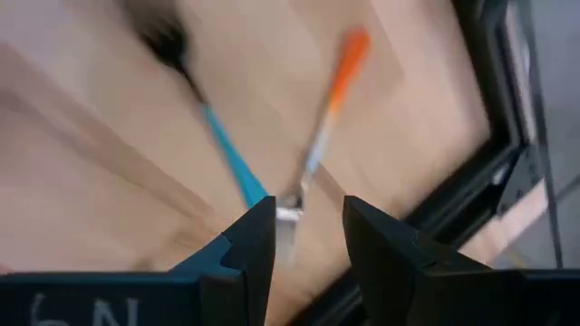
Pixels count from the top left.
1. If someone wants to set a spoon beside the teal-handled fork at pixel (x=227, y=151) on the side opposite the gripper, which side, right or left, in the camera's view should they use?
left
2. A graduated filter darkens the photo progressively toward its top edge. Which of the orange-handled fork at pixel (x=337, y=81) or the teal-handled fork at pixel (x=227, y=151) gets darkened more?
the orange-handled fork
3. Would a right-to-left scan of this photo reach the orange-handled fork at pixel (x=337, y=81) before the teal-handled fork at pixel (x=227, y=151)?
yes
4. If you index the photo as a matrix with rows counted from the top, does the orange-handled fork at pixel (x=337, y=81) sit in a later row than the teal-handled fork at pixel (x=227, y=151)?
no
